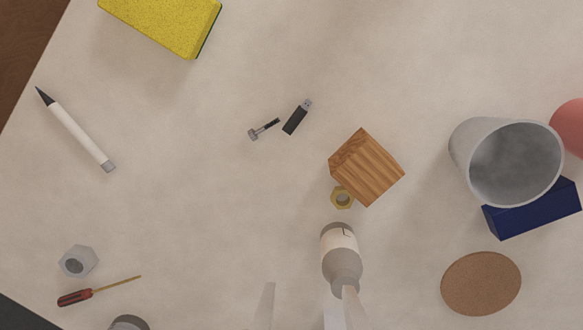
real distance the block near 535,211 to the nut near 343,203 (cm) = 21.8
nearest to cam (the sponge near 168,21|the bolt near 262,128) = sponge
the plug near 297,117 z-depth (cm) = 37.9
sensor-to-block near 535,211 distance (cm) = 38.8
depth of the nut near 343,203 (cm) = 41.7
